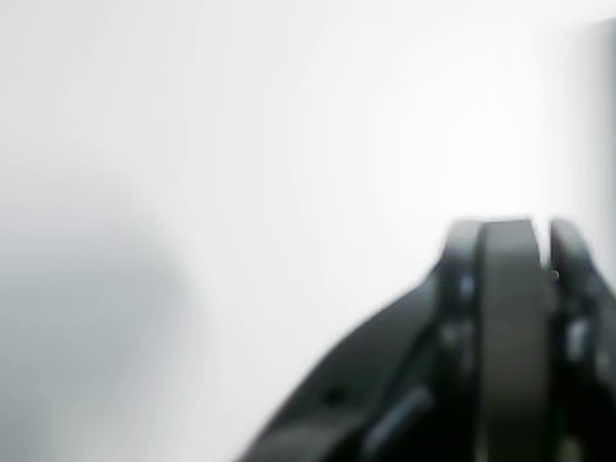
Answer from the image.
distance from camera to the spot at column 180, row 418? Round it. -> 18 centimeters
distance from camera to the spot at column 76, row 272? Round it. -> 18 centimeters
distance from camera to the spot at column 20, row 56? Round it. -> 19 centimeters
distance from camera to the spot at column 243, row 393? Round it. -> 18 centimeters
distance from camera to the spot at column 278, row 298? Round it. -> 18 centimeters
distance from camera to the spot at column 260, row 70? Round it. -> 19 centimeters
